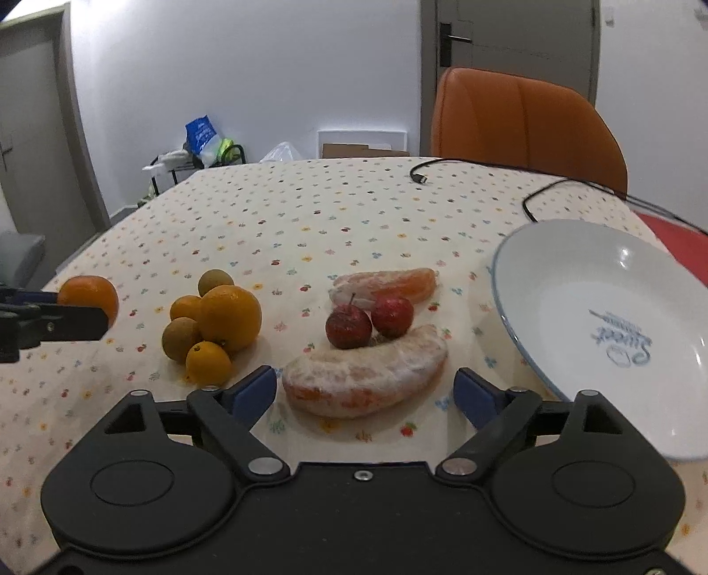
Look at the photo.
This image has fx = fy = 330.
- If one arm comes in from the left edge of the photo and another from the right, which arm is farther from the white plate located at column 601, row 310, right or left?
- Left
- If this photo were rotated a quarter turn clockwise, which part would the white plate located at column 601, row 310 end up in, top or bottom?
- Bottom
